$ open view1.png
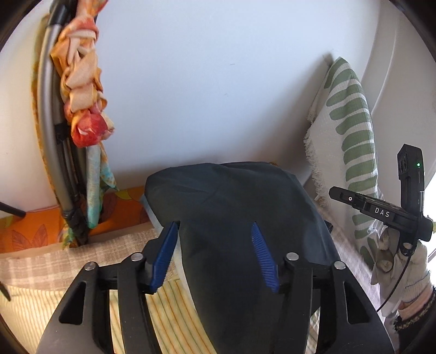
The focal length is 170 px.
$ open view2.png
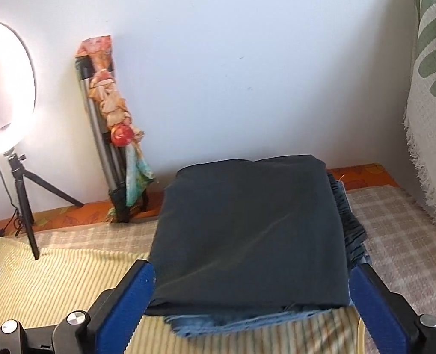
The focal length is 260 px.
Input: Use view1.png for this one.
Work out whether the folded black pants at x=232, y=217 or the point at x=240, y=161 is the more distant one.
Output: The point at x=240, y=161
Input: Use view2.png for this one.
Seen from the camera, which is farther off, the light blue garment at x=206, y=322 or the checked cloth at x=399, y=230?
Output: The checked cloth
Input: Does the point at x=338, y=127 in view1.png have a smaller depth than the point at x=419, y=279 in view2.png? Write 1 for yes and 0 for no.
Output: 0
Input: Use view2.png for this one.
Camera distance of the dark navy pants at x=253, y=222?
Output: About 29.6 cm
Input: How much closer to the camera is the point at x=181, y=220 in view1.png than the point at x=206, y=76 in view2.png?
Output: 25.5 cm
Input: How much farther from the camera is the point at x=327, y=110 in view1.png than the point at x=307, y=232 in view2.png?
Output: 8.1 cm
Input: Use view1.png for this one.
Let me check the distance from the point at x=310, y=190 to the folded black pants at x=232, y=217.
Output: About 37.2 cm
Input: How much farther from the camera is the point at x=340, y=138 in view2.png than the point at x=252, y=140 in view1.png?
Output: 9.3 cm
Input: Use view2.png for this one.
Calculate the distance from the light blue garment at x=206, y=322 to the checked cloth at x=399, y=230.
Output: About 31.0 cm
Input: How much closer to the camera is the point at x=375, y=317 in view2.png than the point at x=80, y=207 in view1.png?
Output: 8.2 cm
